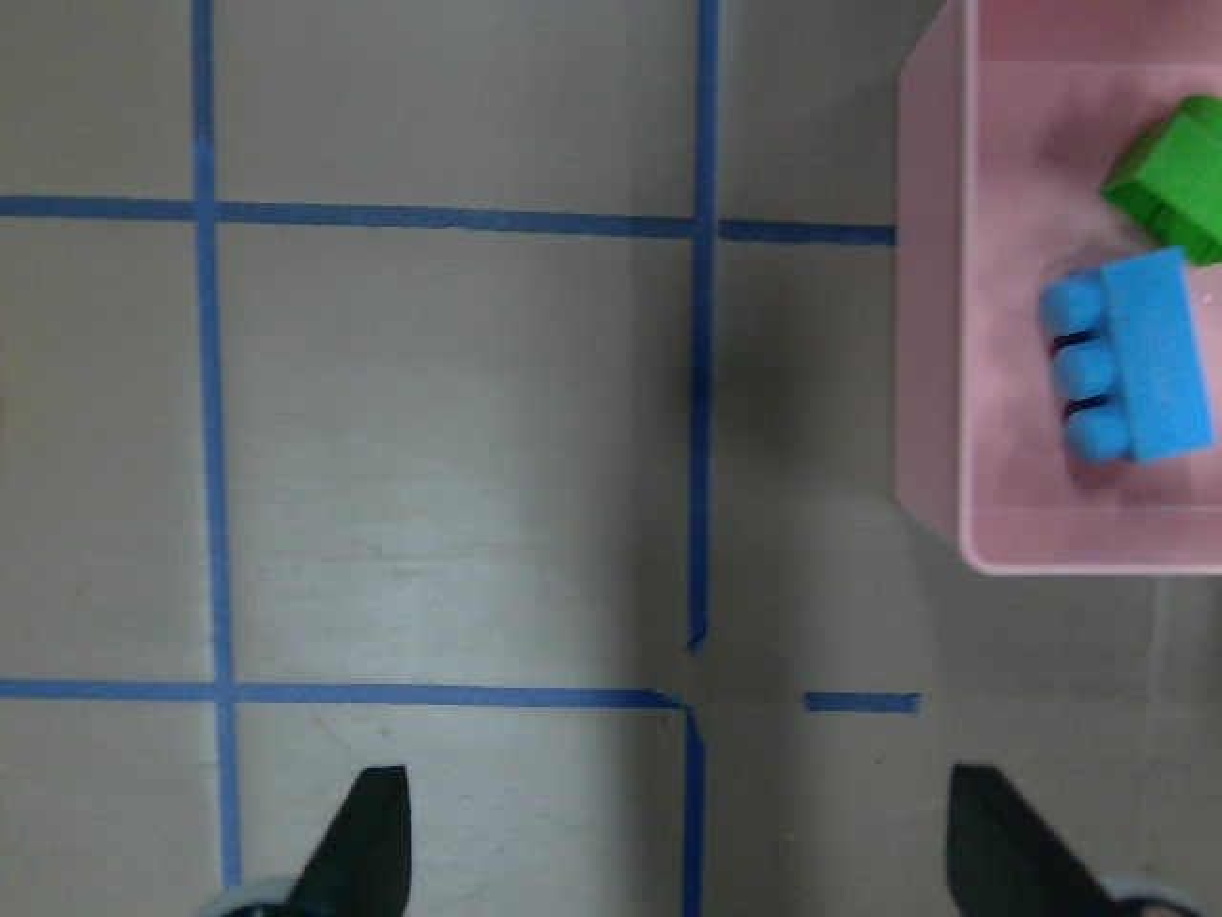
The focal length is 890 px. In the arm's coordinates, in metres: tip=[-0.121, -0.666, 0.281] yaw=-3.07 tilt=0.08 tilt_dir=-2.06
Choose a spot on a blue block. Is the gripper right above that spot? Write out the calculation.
Blue block: at (1131, 362)
Where the gripper would land: (622, 549)
Gap right in the picture ≈ 0.233 m
Gap up in the picture ≈ 0.087 m
Picture right, in the arm's axes = (cos(yaw), sin(yaw)) = (cos(-3.07), sin(-3.07)) = (-0.997, -0.072)
Picture up, in the arm's axes = (-sin(yaw), cos(yaw)) = (0.072, -0.997)
Move = gap right × picture right + gap up × picture up = 0.233 × (-0.997, -0.072) + 0.087 × (0.072, -0.997) = (-0.226, -0.104) m
Goal = tip + move = (-0.121, -0.666) + (-0.226, -0.104) = (-0.347, -0.770) m
Distance to move = √((-0.226)² + (-0.104)²) = 0.249 m
Lined up (within 0.02 m)? 0.249 ≥ 0.02, so no
